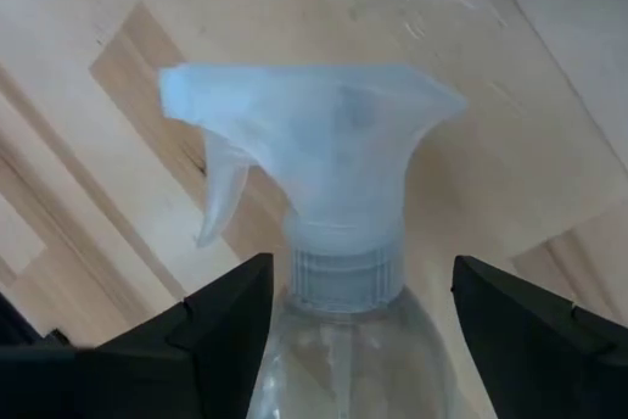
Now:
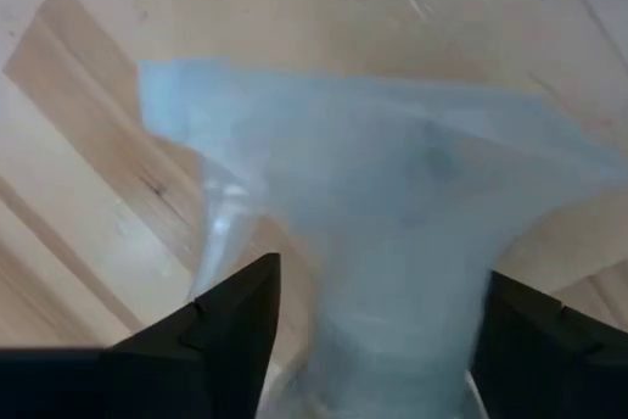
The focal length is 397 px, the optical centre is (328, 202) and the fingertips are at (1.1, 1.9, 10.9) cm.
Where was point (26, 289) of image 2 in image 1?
[83, 253]
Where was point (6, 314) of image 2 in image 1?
[63, 275]
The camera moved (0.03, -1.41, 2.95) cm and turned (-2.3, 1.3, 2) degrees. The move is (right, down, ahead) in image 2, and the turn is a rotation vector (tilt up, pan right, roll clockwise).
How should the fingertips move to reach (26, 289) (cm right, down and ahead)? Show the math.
In image 1: (83, 253)
Lens distortion: small
With the camera's turn undone = (83, 253) rotated by (2.3, -1.3, -2) degrees = (73, 246)
Disparity in x = 73 - 26 = 47 px
Pixels from centre = 73 - 328 = -255 px
Depth = (focal length * move right - pixels from centre * move ahead) / disparity = (397 * 0.03 - (-255) * 2.95) / 47 = (11.91 - (-752.25)) / 47 = 764.16 / 47 = 16.3 cm
Right of the camera = (x - centre x) * depth / focal length = (26 - 328) * 16.3 / 397 = -12.4 cm
Down from the camera = (y - centre y) * depth / focal length = (289 - 202) * 16.3 / 397 = 3.6 cm
Offset = (right, down, depth) - fingertips = (-12.4, 3.6, 16.3) - (1.1, 1.9, 10.9) = (-13.5, 1.7, 5.4) cm
Would closing now pinch that exact spot? no
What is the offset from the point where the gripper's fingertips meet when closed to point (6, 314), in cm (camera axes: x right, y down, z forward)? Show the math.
In image 1: (63, 275)
Lens distortion: small
With the camera's turn undone = (63, 275) rotated by (2.3, -1.3, -2) degrees = (54, 269)
Disparity in x = 54 - 6 = 48 px
Pixels from centre = 54 - 328 = -274 px
Depth = (focal length * move right - pixels from centre * move ahead) / disparity = (397 * 0.03 - (-274) * 2.95) / 48 = (11.91 - (-808.3)) / 48 = 820.21 / 48 = 17.1 cm
Right of the camera: about -14.0 cm
Down from the camera: about 4.9 cm
Offset = (right, down, depth) - fingertips = (-14.0, 4.9, 17.1) - (1.1, 1.9, 10.9) = (-15.1, 3.0, 6.2) cm
Would closing now pinch that exact spot? no
